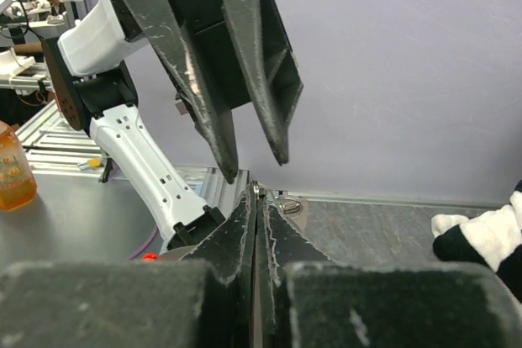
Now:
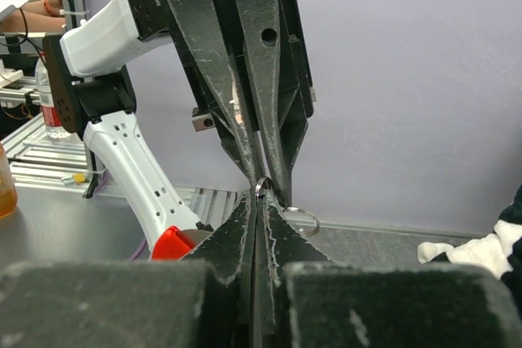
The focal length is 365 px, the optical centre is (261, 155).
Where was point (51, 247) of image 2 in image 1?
[72, 231]
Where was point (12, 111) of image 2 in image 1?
[27, 98]
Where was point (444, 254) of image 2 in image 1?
[457, 226]
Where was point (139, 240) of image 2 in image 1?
[153, 224]
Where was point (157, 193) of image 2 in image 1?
[163, 181]
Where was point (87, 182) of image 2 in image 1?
[102, 167]
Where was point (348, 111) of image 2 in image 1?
[357, 84]
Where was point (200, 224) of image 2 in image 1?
[207, 208]
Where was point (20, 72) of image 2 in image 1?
[32, 59]
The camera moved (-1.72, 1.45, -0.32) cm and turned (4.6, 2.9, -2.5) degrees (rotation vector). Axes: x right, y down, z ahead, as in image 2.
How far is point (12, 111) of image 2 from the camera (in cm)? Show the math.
Match in image 1: (27, 98)
Lens distortion: small
Without the rotation = (27, 98) rotated by (-4.6, -2.9, 2.5) degrees = (5, 116)
Parallax in x = 5 - 12 = -7 px, too small to triangulate
Depth by eye ≈ 111.3 cm
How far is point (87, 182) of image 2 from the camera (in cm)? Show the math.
Match in image 1: (102, 167)
Lens distortion: small
Without the rotation = (102, 167) rotated by (-4.6, -2.9, 2.5) degrees = (78, 190)
Parallax in x = 78 - 87 = -9 px, too small to triangulate
Depth by eye ≈ 77.5 cm
